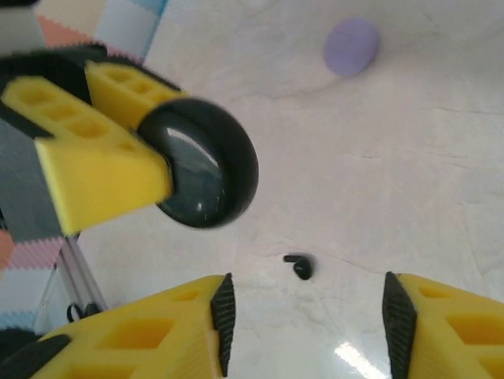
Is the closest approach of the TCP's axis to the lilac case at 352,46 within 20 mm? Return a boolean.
False
